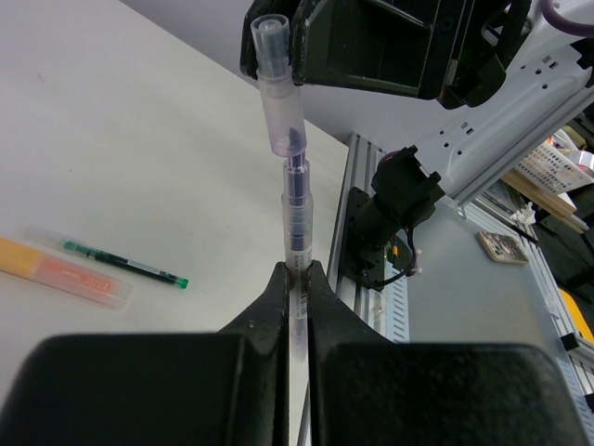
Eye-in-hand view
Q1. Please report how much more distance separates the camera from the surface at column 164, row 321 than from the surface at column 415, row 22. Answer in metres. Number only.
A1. 0.204

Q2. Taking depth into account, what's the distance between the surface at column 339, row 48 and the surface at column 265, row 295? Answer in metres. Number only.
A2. 0.071

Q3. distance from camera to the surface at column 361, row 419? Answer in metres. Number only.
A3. 0.030

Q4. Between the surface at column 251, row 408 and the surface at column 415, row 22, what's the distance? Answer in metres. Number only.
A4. 0.130

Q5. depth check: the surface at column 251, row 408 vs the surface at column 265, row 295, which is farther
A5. surface at column 265, row 295

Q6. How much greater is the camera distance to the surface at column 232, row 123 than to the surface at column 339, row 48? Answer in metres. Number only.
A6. 0.482

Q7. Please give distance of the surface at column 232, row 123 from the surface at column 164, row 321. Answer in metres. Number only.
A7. 0.352

